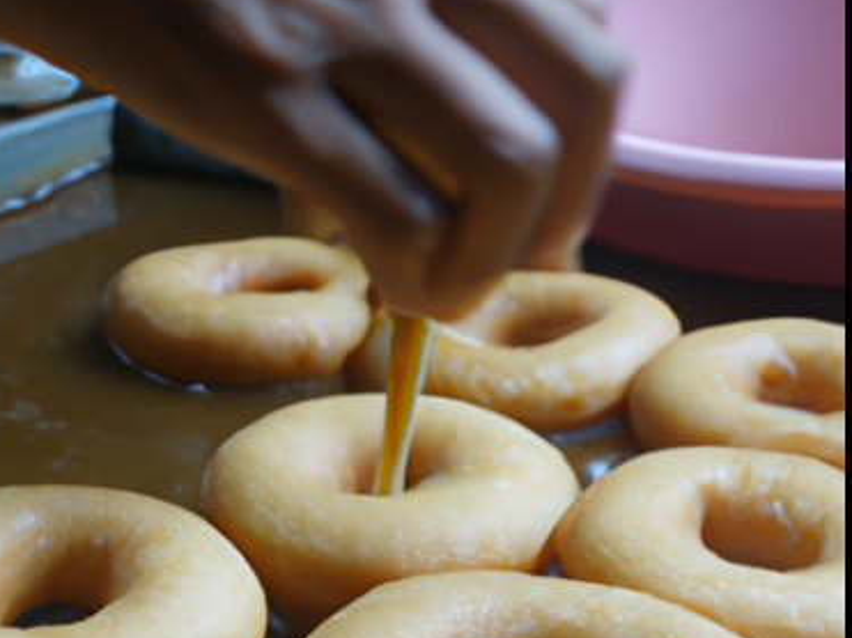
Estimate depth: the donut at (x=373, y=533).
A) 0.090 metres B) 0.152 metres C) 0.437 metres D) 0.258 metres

C) 0.437 metres

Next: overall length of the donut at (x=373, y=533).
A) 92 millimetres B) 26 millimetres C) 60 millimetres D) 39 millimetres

A) 92 millimetres

